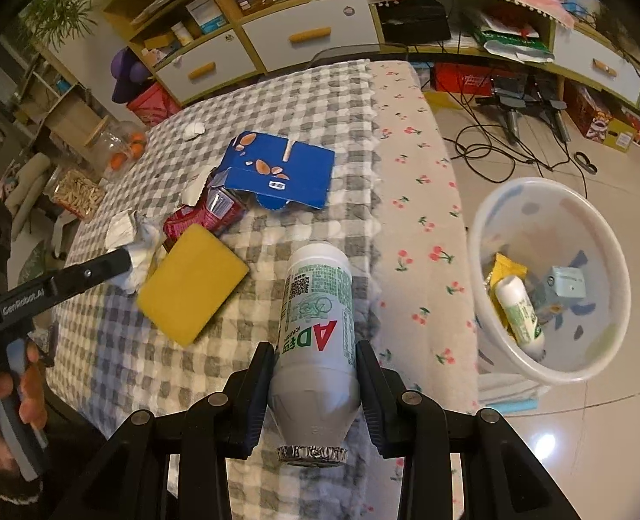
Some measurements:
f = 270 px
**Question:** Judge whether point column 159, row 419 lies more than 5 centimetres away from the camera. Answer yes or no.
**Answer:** Yes

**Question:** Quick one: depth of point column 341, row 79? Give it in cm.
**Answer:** 32.4 centimetres

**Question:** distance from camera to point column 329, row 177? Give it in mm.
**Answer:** 234 millimetres

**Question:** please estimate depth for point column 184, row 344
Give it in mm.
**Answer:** 189 millimetres

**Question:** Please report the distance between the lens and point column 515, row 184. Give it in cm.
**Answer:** 18.9 centimetres

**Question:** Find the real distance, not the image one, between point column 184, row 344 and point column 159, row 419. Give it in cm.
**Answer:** 14.0 centimetres

